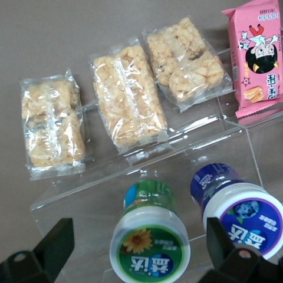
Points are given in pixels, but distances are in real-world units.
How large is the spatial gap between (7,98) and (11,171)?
10.1 centimetres

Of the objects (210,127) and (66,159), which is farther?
(210,127)

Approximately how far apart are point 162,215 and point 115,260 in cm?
4.3

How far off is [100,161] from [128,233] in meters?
0.173

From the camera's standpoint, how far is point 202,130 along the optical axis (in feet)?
0.986

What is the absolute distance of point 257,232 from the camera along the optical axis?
14.5 centimetres

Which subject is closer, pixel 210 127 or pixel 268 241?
pixel 268 241

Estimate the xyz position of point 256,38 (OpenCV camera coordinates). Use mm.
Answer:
(117, -105, 223)

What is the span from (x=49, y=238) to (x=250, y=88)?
225 mm

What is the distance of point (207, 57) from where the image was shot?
248mm

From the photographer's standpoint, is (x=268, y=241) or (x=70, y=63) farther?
(x=70, y=63)

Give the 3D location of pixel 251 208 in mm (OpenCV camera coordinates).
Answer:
(71, 43, 142)

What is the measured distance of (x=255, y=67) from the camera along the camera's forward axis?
22.7 centimetres

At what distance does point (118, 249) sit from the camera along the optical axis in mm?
152

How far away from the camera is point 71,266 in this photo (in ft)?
0.833

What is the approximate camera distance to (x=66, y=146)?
0.265m

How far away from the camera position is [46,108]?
0.869 feet

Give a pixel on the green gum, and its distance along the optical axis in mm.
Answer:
(150, 233), 149 mm
